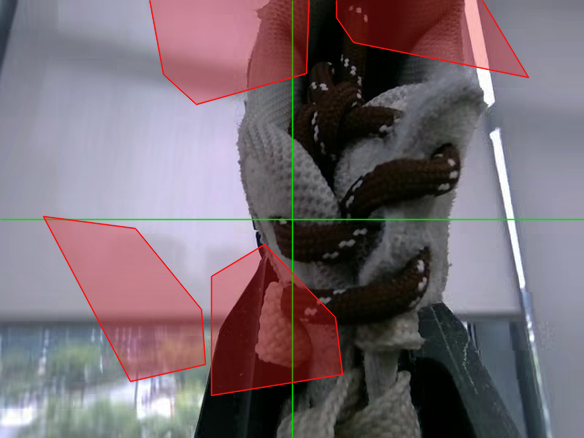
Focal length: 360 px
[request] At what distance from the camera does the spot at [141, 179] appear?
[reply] 83.3 cm
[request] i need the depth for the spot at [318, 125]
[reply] 6.4 cm
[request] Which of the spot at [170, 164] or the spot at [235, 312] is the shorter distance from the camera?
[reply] the spot at [235, 312]
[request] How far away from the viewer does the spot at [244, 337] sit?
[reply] 6.3 cm
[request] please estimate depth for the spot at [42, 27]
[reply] 82.2 cm
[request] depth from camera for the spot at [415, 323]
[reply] 6.1 cm
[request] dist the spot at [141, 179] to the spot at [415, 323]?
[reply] 86.4 cm
